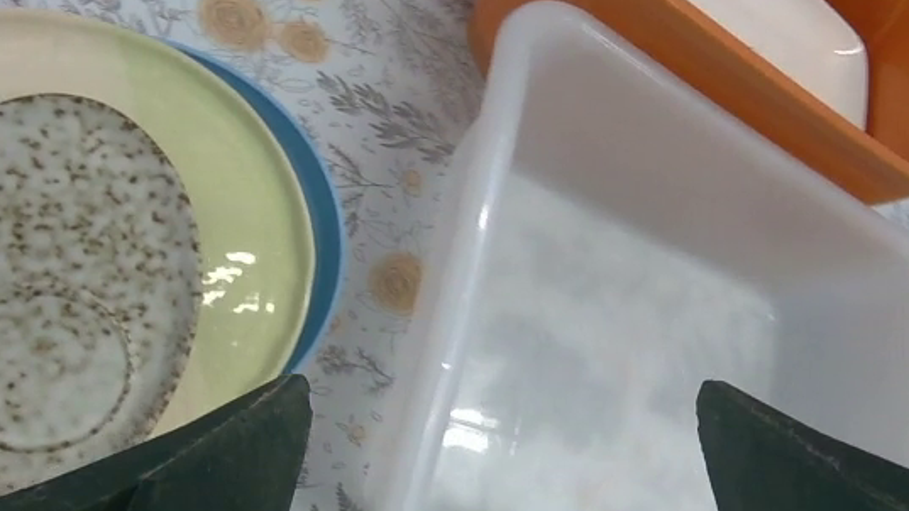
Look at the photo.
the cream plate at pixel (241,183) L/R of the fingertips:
left
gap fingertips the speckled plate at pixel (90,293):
22.1 centimeters
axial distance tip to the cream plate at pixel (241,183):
17.0 centimeters
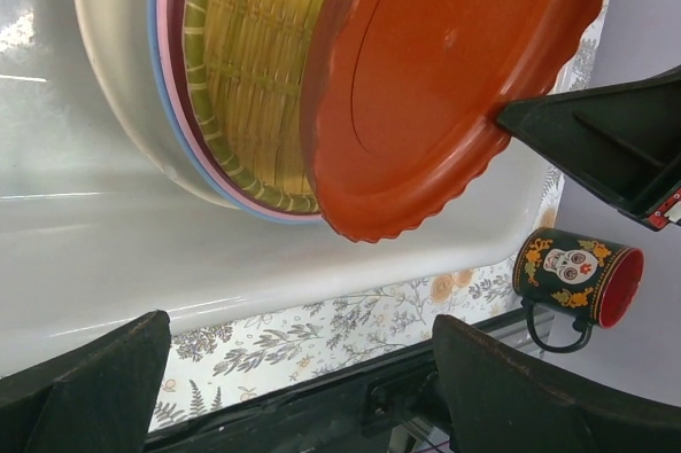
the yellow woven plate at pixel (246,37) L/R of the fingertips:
left
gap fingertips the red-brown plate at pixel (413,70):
11.3 centimeters
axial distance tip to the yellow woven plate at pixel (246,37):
12.3 centimeters
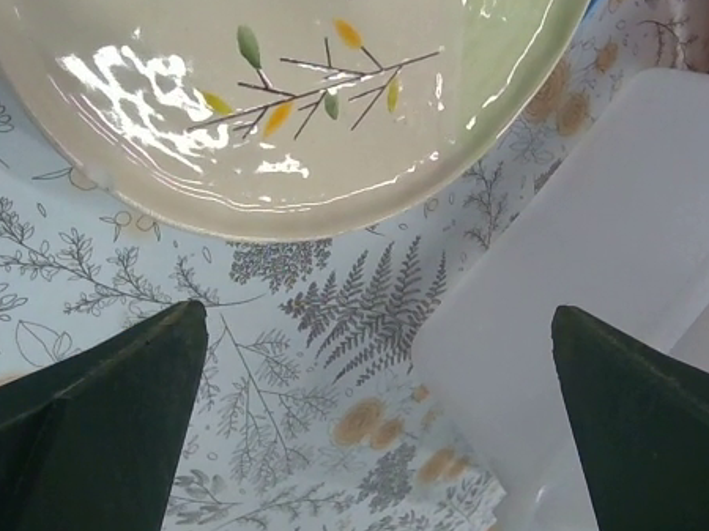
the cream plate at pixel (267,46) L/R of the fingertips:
left
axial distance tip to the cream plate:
8.3 centimeters
